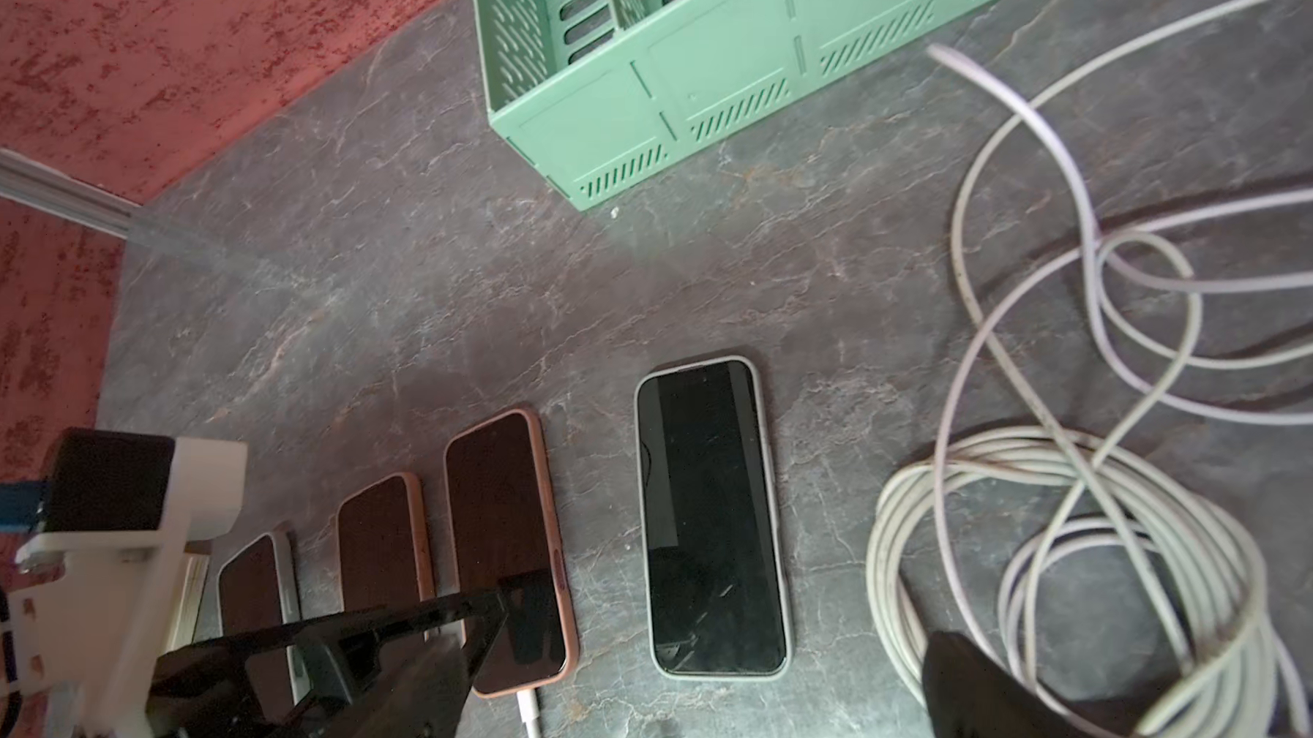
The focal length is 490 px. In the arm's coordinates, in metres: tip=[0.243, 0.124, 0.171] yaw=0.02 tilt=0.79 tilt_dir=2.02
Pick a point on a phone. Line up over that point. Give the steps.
Phone: at (716, 586)
Going straight down, the gripper lands at: (818, 577)
Offset right in the picture ≈ -0.049 m
Offset up in the picture ≈ -0.006 m
Picture right, in the arm's axes = (cos(yaw), sin(yaw)) = (cos(0.02), sin(0.02)) = (1.000, 0.020)
Picture up, in the arm's axes = (-sin(yaw), cos(yaw)) = (-0.020, 1.000)
Move = offset right * picture right + offset up * picture up = -0.049 * (1.000, 0.020) + (-0.006) * (-0.020, 1.000) = (-0.049, -0.007) m
Goal = tip + move = (0.243, 0.124) + (-0.049, -0.007) = (0.194, 0.117) m
Distance to move = sqrt((-0.049)^2 + (-0.007)^2) = 0.049 m
Lined up before the move (within 0.02 m)? 0.049 >= 0.02, so no
